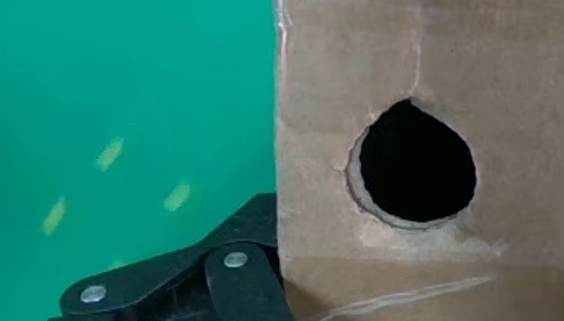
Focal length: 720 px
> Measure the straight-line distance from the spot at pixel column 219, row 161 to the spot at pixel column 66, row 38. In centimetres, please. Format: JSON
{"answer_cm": 14.1}
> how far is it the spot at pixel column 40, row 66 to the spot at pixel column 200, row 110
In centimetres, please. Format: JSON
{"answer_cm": 12.2}
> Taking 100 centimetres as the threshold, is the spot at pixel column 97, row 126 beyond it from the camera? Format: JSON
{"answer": false}
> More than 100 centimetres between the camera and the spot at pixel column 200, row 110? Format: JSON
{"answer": false}
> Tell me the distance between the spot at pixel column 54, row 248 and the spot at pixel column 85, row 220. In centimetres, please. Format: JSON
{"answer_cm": 3.2}
